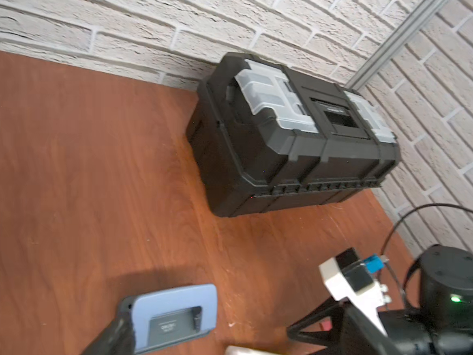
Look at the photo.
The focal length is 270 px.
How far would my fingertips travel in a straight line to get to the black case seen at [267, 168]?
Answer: 27.4 cm
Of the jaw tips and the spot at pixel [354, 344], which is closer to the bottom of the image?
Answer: the spot at pixel [354, 344]
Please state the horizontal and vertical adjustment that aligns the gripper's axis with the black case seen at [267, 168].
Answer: 3.5 cm to the right / 8.2 cm down
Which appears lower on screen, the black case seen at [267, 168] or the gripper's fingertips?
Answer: the gripper's fingertips
